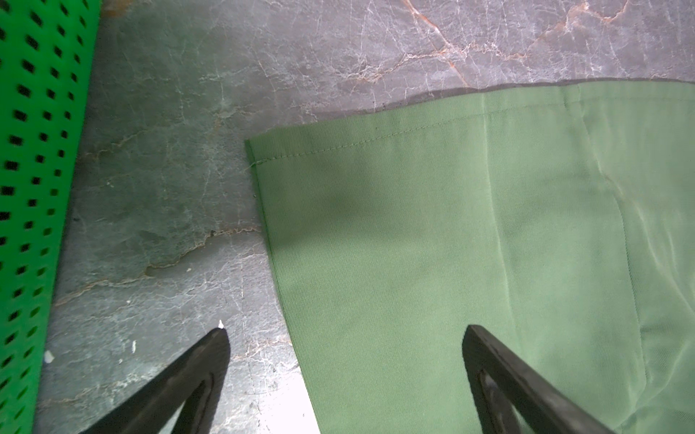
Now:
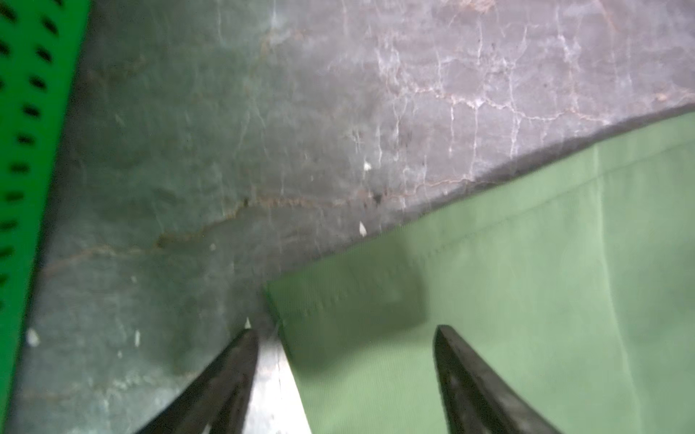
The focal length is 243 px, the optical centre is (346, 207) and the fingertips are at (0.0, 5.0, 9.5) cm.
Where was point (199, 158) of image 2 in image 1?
[174, 206]
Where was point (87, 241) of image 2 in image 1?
[89, 277]
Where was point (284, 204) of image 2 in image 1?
[241, 231]
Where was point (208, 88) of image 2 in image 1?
[177, 154]
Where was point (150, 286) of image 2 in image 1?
[142, 305]
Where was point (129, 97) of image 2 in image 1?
[116, 167]
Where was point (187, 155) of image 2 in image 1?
[164, 204]
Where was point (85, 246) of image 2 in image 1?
[88, 281]
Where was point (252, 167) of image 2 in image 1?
[214, 208]
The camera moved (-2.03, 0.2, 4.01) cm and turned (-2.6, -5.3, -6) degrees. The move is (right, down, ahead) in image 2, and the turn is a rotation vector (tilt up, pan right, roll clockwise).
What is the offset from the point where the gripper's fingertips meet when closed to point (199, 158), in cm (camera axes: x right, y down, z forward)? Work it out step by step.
Match in image 1: (174, 206)
Lens distortion: small, but non-square pixels can throw off triangulation
Depth by eye: about 9.0 cm
Right of the camera = (x - centre x) * depth / focal length = (199 - 346) * 9.0 / 243 = -5.4 cm
Down from the camera = (y - centre y) * depth / focal length = (158 - 207) * 9.0 / 243 = -1.8 cm
From the fingertips = (right, down, depth) - fingertips = (-5.4, -1.8, 9.0) - (0.0, 5.0, 9.5) = (-5.4, -6.8, -0.5) cm
Between the fingers? no
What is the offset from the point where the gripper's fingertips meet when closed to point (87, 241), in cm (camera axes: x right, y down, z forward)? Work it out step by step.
Match in image 1: (89, 277)
Lens distortion: small
Without the rotation = (89, 277) rotated by (2.6, 5.3, 6) degrees = (130, 236)
Parallax in x = 130 - 87 = 43 px
Pixels from centre = 130 - 346 = -216 px
Depth = (focal length * move right - pixels from centre * move ahead) / parallax = (243 * (-2.03) - (-216) * 4.01) / 43 = (-493.29 - (-866.16)) / 43 = 372.87 / 43 = 8.7 cm
Right of the camera = (x - centre x) * depth / focal length = (87 - 346) * 8.7 / 243 = -9.3 cm
Down from the camera = (y - centre y) * depth / focal length = (241 - 207) * 8.7 / 243 = 1.2 cm
From the fingertips = (right, down, depth) - fingertips = (-9.3, 1.2, 8.7) - (0.0, 5.0, 9.5) = (-9.3, -3.8, -0.8) cm
Between the fingers? no
